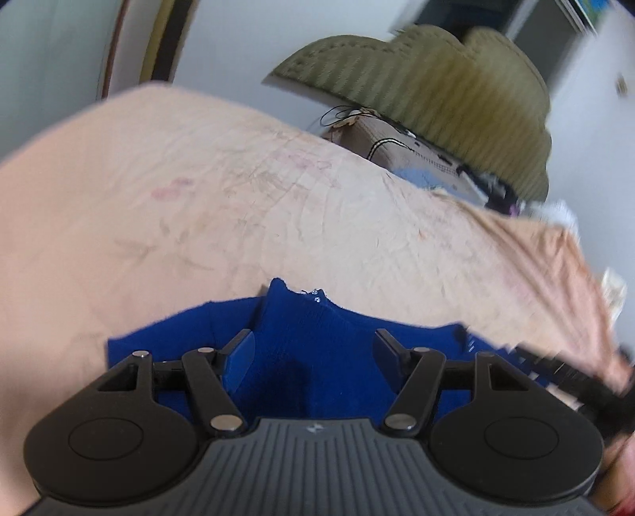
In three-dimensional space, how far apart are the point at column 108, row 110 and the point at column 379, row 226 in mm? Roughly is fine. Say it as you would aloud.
four hundred thirty-four millimetres
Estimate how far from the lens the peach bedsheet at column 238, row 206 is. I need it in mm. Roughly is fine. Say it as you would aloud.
two hundred ninety-four millimetres
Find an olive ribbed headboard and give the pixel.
column 437, row 79
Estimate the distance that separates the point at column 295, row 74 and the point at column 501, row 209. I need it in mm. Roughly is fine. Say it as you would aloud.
one thousand nine millimetres
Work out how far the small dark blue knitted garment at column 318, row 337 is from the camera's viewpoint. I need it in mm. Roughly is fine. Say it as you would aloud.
two hundred sixteen millimetres
